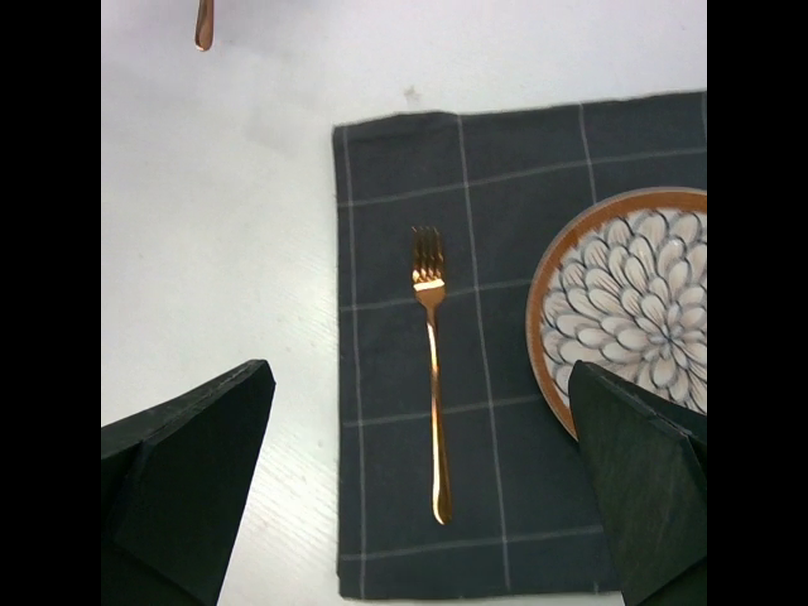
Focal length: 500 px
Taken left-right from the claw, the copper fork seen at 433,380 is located 0.4 in right.
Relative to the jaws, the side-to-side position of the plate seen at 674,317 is 7.2 in right.
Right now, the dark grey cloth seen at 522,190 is 11.1 in from the gripper tips.
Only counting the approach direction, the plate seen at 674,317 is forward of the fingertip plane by 5.6 in.
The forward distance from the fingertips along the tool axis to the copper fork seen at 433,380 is 4.4 in.
